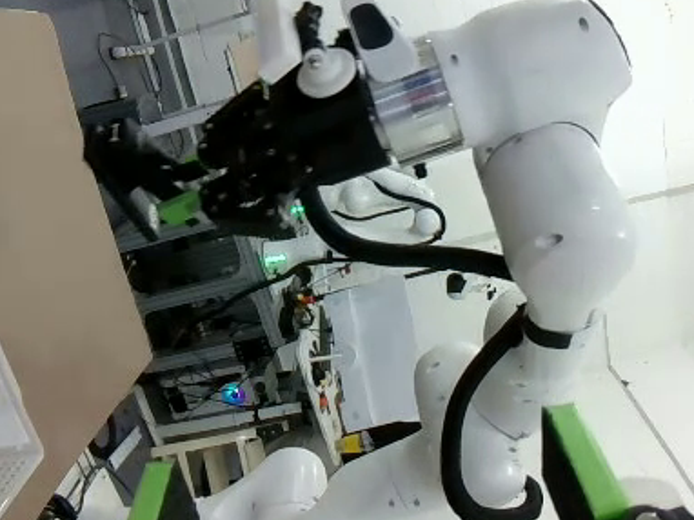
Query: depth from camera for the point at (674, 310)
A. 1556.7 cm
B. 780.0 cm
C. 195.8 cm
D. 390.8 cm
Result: D
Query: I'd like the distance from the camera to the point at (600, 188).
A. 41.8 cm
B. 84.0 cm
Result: A
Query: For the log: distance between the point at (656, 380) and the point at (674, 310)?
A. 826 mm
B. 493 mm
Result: B
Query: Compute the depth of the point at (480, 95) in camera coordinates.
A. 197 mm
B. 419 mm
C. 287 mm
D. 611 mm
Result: B
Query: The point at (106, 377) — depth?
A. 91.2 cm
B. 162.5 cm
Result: A
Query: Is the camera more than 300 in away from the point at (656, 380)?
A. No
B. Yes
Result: A
